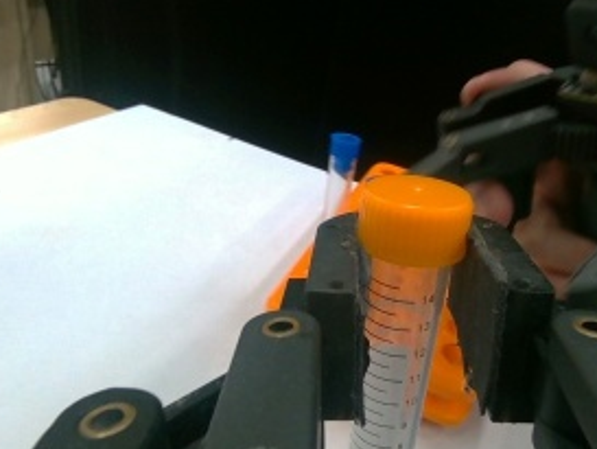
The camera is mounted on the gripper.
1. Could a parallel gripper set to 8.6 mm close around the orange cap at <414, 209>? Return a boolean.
False
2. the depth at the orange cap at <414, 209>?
90 mm.
